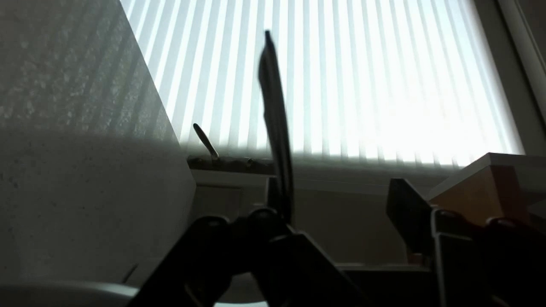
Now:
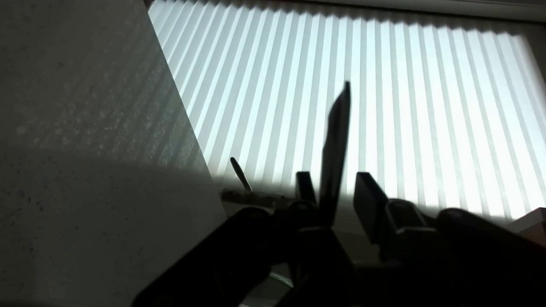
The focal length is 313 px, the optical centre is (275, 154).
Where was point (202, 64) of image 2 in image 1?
[152, 22]
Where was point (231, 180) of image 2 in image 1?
[196, 147]
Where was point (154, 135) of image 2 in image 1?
[122, 100]
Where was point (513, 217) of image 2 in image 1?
[460, 164]
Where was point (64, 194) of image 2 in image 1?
[36, 168]
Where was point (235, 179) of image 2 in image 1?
[200, 145]
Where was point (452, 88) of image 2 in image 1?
[406, 45]
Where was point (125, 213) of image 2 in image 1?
[100, 185]
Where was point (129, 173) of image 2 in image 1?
[100, 143]
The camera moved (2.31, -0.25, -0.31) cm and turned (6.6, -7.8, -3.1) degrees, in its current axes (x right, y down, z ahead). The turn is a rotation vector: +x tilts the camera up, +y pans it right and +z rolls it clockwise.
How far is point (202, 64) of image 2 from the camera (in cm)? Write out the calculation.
Match in image 1: (152, 22)
Lens distortion: small
With the camera's turn undone = (152, 22) rotated by (-6.6, 7.8, 3.1) degrees = (209, 62)
Shift in x = 209 − 202 = 7 px, too small to triangulate
Estimated depth ≈ 105.7 cm
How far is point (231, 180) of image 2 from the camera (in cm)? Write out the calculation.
Match in image 1: (196, 147)
Lens distortion: small
With the camera's turn undone = (196, 147) rotated by (-6.6, 7.8, 3.1) degrees = (239, 180)
Shift in x = 239 − 231 = 8 px, too small to triangulate
Estimated depth ≈ 83.9 cm
